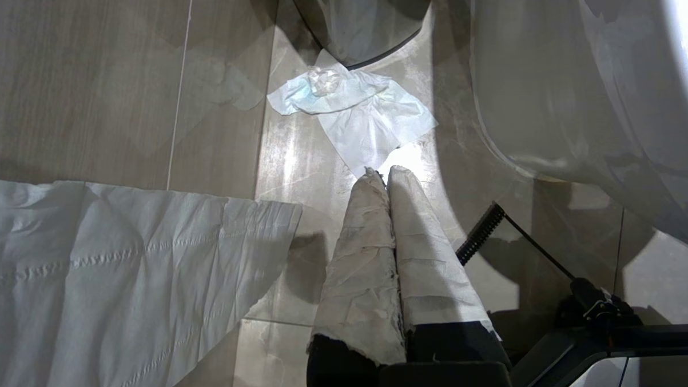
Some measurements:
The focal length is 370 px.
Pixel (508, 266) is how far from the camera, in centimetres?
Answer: 62.0
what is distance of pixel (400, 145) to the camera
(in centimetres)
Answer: 63.6
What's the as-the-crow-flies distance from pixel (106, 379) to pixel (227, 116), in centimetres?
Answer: 40.0
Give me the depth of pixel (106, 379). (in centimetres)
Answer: 13.6
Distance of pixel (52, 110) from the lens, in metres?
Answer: 0.222
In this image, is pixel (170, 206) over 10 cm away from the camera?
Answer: Yes
